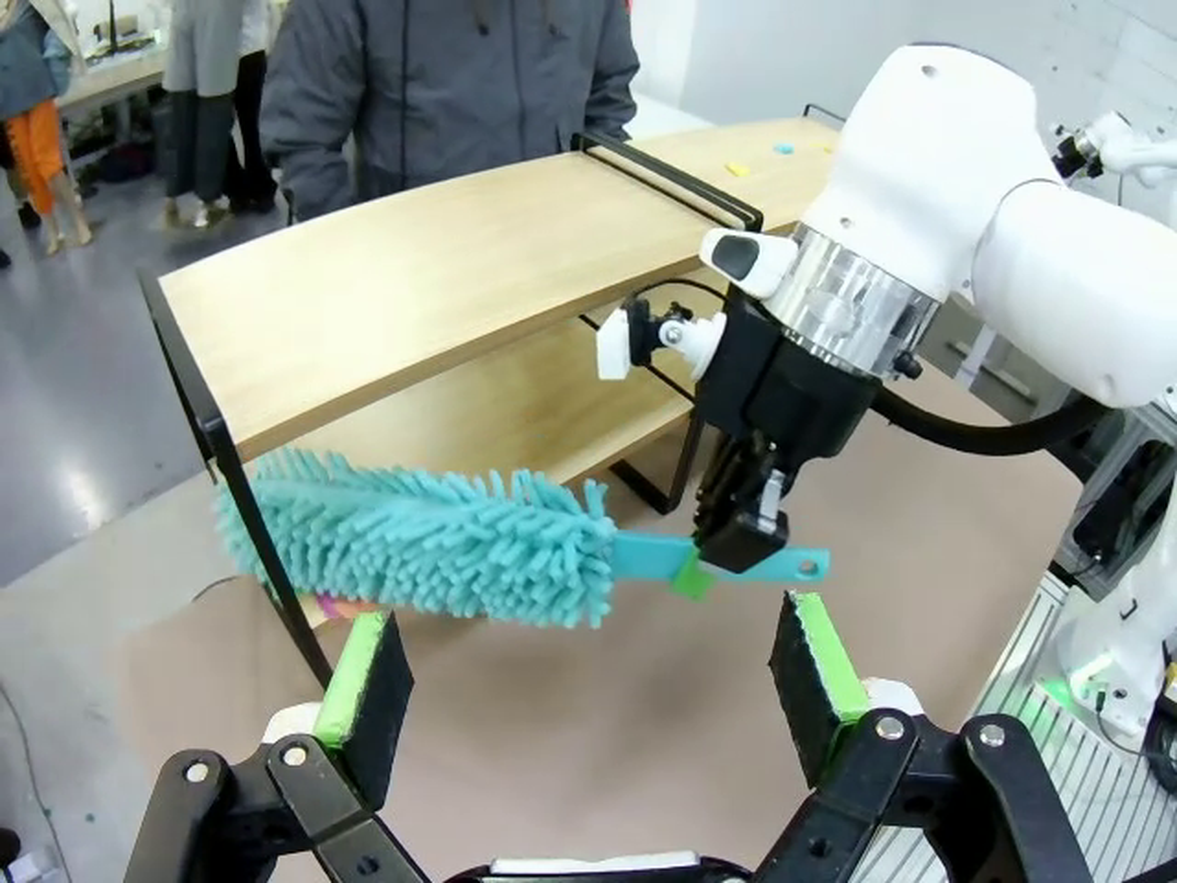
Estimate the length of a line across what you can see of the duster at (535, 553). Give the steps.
Real size ≈ 9.6 cm
Endpoints: (527, 623), (545, 477)
Size in pixels = √((545 − 527)² + (623 − 477)²) = 147 px
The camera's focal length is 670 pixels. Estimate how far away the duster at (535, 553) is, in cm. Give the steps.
Distance = focal length × real size / size in pixels = 670 × 9.6 / 147 = 43.8 cm
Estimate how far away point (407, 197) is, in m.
0.489
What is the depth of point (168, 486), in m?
1.740
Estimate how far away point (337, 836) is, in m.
0.075
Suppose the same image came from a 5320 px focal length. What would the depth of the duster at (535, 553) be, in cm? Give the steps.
Distance = focal length × real size / size in pixels = 5320 × 9.6 / 147 = 347.4 cm
